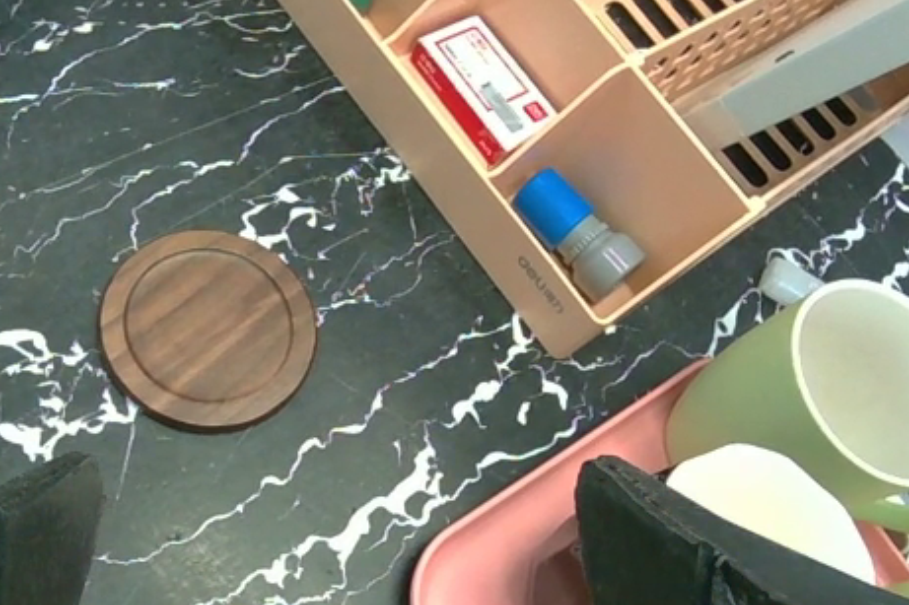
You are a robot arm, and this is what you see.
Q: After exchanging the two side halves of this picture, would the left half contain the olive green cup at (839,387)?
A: Yes
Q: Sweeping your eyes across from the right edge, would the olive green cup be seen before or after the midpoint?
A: Before
